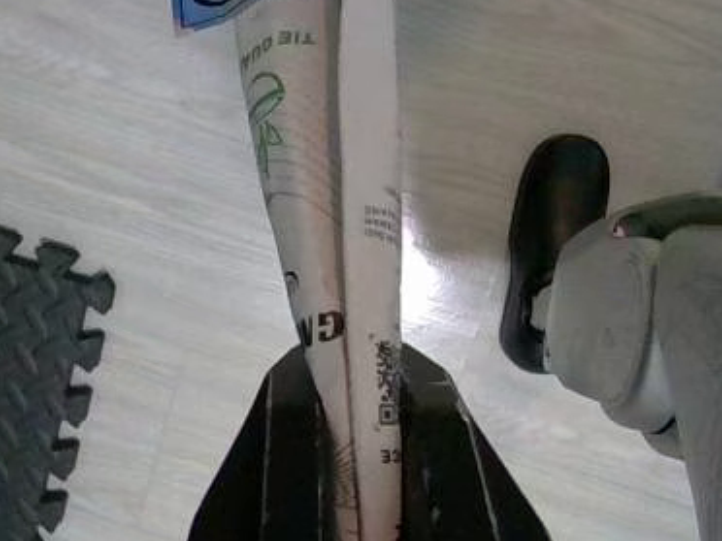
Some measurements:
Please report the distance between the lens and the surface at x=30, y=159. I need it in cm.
68.5 cm.

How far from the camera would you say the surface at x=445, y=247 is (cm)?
69.9 cm.

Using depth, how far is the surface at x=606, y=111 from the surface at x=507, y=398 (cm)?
26.5 cm.

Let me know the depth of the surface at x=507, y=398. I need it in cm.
73.0 cm.

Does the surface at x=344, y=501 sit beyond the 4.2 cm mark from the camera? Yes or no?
Yes.

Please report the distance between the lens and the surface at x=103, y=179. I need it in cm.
68.9 cm.

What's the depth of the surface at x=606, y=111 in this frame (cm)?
67.2 cm.

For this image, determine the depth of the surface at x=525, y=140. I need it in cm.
67.7 cm.

